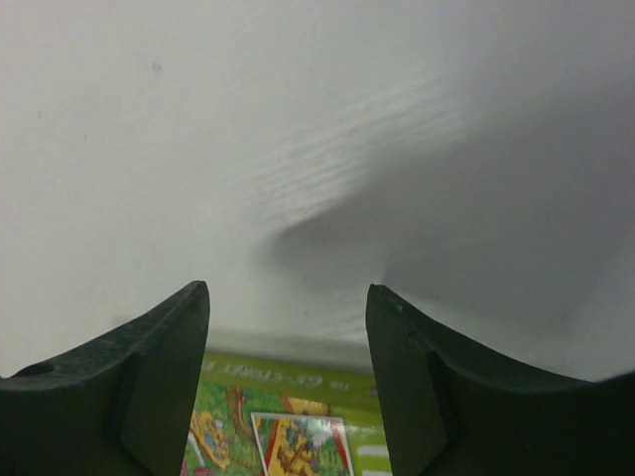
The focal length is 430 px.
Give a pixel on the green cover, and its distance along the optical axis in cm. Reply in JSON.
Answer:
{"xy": [295, 427], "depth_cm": 15.8}

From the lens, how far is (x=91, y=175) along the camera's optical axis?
0.187 metres

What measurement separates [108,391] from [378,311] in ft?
0.259

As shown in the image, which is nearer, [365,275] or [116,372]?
[116,372]

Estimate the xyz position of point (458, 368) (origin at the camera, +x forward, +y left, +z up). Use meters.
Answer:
(0.076, -0.024, -0.023)

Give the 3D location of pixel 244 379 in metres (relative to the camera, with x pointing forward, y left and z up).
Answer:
(0.168, 0.029, -0.055)

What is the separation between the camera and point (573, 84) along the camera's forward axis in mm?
121

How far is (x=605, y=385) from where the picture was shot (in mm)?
42

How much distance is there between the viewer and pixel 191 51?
15.4 cm

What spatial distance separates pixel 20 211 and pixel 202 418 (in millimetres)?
140

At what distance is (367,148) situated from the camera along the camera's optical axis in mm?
144

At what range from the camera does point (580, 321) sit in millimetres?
138

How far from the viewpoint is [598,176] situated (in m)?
0.125

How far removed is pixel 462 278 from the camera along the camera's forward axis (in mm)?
146

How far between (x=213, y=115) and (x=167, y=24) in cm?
3.7

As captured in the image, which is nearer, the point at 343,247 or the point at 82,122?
the point at 343,247

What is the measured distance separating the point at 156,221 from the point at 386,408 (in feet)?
0.397

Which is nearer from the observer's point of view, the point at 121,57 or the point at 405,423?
the point at 405,423
